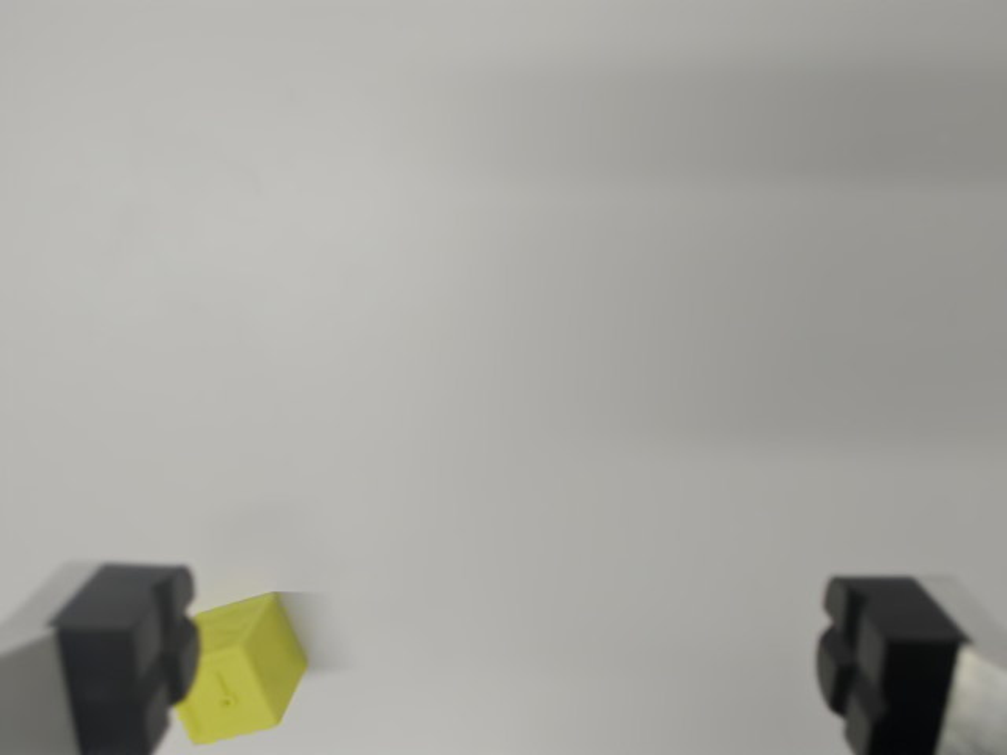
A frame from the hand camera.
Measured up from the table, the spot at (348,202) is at 0 millimetres.
